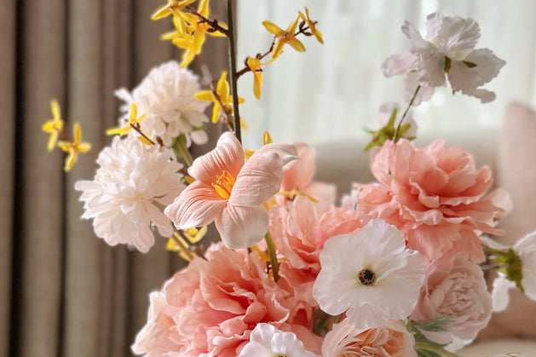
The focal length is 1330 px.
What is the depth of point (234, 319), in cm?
101.1
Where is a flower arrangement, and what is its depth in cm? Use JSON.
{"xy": [294, 225], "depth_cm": 103.1}
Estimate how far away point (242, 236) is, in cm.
93.6
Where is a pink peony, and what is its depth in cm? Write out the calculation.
Pixel: (218, 317)
Opposite edges: (136, 353), (290, 286)
Apparent size = √((290 − 136)² + (353 − 286)²) = 168 px
True size ≈ 13.0 cm
Depth = focal length × true size / apparent size = 1330 × 13.0 / 168 = 102.9 cm
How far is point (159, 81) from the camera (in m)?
1.10
